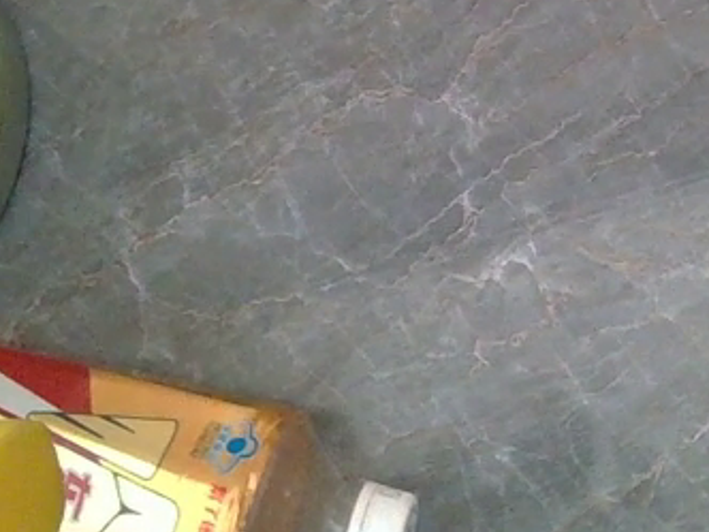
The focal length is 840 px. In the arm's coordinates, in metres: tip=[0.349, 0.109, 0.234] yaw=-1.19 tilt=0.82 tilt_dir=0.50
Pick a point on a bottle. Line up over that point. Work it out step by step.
Bottle: pixel (201, 498)
Spot straight below the gripper: (551, 459)
Error right in the picture: about -0.099 m
Error up in the picture: about -0.011 m
Picture right, in the arm's axes = (cos(yaw), sin(yaw)) = (cos(-1.19), sin(-1.19)) = (0.372, -0.928)
Picture up, in the arm's axes = (-sin(yaw), cos(yaw)) = (0.928, 0.372)
Move = error right * picture right + error up * picture up = -0.099 * (0.372, -0.928) + (-0.011) * (0.928, 0.372) = (-0.047, 0.088) m
Target = tip + move = (0.349, 0.109) + (-0.047, 0.088) = (0.302, 0.197) m
Length of the move = sqrt((-0.047)^2 + 0.088^2) = 0.100 m
Lined up before the move (within 0.02 m)? 0.100 >= 0.02, so no
